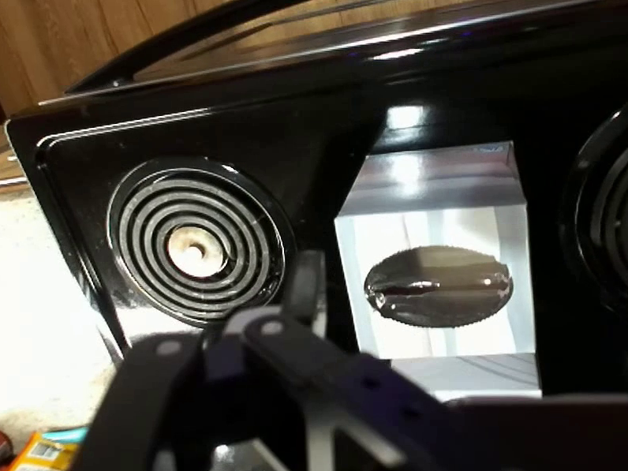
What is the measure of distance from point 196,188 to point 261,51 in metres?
0.134

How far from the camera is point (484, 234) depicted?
34.8 centimetres

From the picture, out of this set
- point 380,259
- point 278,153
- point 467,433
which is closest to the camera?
point 467,433

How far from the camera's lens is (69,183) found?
56.4cm

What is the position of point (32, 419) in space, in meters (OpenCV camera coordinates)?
(-0.368, 0.242, 0.818)

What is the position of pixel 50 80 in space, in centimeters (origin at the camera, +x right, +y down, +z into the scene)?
(-66.7, -39.6, 154.9)

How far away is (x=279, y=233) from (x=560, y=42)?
0.282 meters

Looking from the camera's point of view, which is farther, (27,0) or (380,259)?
(27,0)

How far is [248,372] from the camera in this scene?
0.376ft

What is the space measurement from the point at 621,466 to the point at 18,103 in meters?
1.767

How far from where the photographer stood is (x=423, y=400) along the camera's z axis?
0.289 ft

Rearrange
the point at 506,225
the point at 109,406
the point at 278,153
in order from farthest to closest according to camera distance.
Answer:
1. the point at 278,153
2. the point at 506,225
3. the point at 109,406

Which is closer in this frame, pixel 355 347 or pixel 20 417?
pixel 355 347

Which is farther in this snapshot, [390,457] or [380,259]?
[380,259]

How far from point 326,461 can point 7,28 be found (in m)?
1.697

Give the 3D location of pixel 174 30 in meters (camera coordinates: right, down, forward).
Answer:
(-0.127, -0.189, 0.545)

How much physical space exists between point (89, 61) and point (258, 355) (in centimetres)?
155.7

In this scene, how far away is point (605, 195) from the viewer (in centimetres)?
43.6

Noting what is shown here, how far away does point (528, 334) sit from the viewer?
0.373 metres

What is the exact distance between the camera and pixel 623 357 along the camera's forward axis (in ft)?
1.661

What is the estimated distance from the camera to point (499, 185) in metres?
0.360

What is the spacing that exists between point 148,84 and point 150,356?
453 millimetres

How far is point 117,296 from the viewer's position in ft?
2.028
